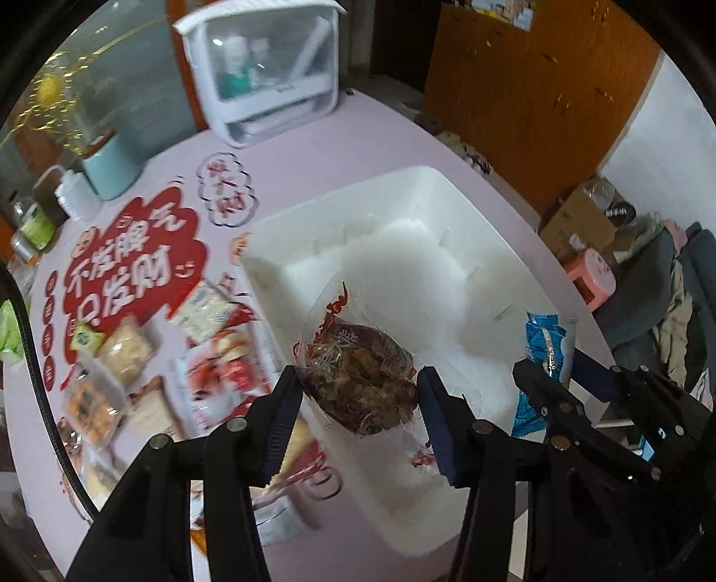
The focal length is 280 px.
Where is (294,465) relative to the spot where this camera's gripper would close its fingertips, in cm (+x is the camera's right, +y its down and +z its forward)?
(-5.8, 11.9, 9.4)

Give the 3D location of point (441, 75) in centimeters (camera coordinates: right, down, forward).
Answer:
(61.6, -163.9, 139.8)

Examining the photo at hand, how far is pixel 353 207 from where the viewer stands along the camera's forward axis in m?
0.295

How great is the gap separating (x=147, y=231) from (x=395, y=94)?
261.8 centimetres

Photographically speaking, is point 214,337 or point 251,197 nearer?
point 214,337

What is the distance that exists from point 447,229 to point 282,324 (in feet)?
0.743

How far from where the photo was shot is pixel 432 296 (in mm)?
316

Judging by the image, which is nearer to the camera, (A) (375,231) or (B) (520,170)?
(A) (375,231)

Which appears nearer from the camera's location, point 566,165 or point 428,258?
point 428,258

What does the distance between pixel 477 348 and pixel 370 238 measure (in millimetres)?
188

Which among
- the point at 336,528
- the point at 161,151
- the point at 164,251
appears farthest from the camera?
the point at 161,151

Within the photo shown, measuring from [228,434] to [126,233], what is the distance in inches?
19.07

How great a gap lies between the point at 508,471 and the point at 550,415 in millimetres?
63

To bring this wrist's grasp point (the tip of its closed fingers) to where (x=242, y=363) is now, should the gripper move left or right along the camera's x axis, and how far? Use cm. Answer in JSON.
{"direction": "left", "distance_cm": 10.1}

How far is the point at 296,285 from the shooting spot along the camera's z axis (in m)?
0.312

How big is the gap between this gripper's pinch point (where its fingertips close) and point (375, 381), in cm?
2.2

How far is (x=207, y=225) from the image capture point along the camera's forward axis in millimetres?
351

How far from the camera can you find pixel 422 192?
319 mm

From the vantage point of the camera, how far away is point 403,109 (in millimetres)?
1893

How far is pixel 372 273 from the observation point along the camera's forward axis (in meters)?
0.324

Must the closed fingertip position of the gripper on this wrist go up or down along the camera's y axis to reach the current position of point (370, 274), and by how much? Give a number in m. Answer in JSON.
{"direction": "up", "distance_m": 0.069}

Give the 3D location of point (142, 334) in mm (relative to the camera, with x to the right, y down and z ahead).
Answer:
(-255, 37, 255)

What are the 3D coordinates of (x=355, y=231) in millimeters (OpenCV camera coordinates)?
(0, -88, 328)

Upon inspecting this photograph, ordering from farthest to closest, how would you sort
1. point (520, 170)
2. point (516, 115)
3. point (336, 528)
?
point (520, 170) > point (516, 115) > point (336, 528)

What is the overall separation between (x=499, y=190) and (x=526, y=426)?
1.767 m

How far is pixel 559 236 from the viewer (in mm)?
1191

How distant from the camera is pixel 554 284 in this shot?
339 mm
